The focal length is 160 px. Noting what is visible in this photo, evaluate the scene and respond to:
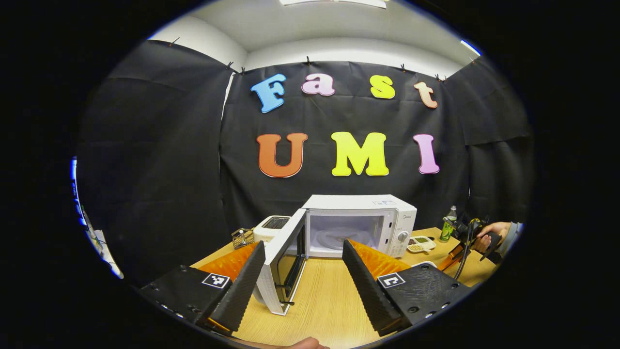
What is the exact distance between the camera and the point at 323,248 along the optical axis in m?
0.541

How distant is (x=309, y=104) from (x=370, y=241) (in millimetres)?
942

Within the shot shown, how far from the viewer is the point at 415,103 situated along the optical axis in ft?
2.503

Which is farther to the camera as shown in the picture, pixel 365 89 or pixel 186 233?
pixel 365 89

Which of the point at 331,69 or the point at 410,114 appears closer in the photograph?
the point at 410,114

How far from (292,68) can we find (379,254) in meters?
1.314

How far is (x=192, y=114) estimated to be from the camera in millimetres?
667

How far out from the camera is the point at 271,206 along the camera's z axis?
2.941 feet

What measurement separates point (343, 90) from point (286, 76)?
438 mm

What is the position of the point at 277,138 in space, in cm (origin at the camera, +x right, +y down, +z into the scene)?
(-19.0, -26.8, 90.9)

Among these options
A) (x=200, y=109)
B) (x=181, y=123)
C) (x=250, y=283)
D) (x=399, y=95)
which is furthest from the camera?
(x=399, y=95)

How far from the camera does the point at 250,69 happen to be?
97.1cm

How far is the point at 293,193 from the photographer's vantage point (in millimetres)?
894

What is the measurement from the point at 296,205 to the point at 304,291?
597 millimetres

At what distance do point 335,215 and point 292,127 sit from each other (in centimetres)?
67.5

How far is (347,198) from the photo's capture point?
641mm

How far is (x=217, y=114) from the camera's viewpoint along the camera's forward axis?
2.728 feet

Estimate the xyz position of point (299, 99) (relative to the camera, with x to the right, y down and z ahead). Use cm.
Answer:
(-6.4, -58.7, 91.2)

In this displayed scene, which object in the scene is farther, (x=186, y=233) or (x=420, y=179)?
(x=420, y=179)

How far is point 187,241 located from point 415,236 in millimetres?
1250

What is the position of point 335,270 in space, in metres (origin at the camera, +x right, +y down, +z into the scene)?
(0.092, 0.360, 0.432)

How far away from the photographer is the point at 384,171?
2.727ft

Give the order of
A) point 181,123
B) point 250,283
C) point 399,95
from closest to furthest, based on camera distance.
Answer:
point 250,283
point 181,123
point 399,95
